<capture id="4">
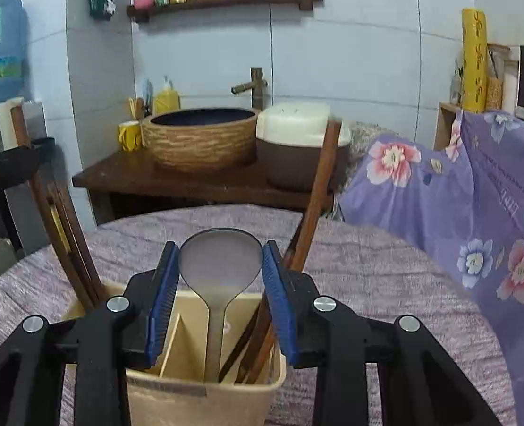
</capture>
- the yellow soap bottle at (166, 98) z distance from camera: 101.6 cm
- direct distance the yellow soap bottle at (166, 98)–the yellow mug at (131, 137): 20.6 cm
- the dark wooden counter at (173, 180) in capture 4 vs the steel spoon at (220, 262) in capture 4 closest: the steel spoon
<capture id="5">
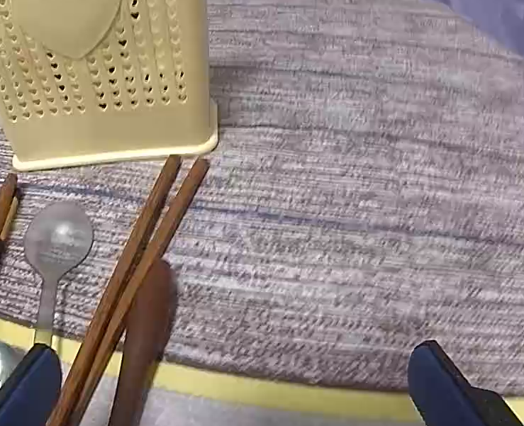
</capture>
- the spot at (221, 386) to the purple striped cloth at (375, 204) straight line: 12.2 cm
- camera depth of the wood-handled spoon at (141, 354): 15.0 cm
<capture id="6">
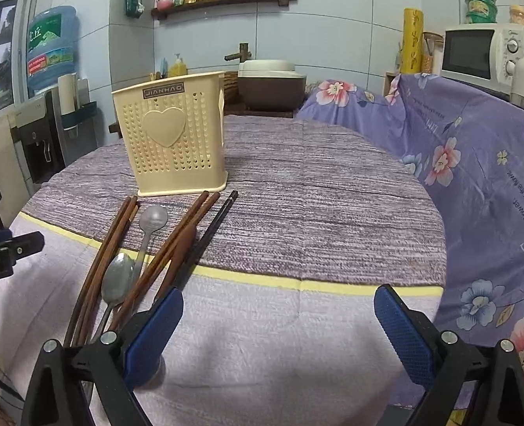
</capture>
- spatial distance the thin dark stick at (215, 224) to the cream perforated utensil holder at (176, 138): 11.9 cm
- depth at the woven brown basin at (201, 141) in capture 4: 71.3 cm
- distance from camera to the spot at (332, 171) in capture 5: 23.9 cm
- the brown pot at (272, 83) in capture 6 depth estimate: 70.2 cm
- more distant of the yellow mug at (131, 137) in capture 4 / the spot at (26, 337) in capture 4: the yellow mug at (131, 137) in capture 4
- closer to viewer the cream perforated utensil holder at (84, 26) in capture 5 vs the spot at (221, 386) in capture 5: the spot at (221, 386) in capture 5
